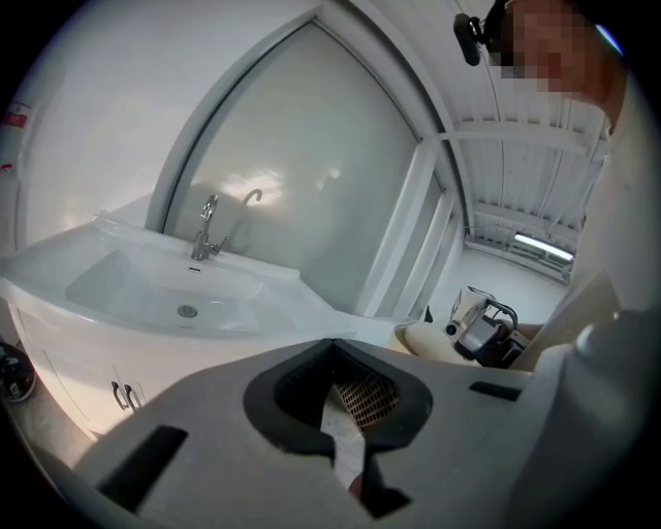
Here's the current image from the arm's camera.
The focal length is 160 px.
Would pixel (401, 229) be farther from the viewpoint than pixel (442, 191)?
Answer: no
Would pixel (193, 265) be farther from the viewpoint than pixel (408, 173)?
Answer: no
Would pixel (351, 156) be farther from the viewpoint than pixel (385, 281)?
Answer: no
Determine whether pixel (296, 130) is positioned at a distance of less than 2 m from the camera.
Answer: yes
